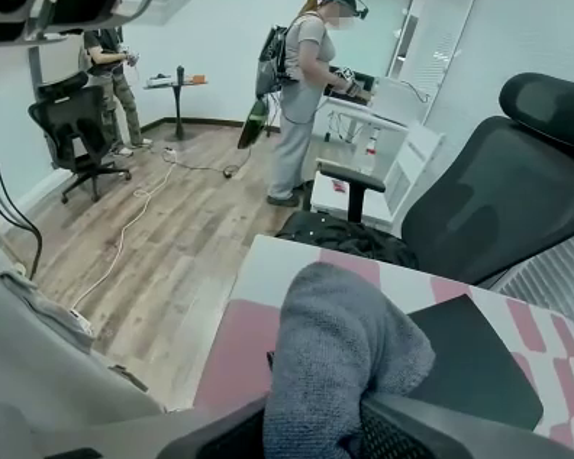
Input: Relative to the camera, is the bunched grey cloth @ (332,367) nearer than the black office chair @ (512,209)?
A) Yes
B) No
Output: A)
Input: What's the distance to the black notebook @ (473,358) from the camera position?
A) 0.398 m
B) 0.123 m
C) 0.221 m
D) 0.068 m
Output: B)
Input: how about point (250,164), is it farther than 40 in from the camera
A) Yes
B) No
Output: A)
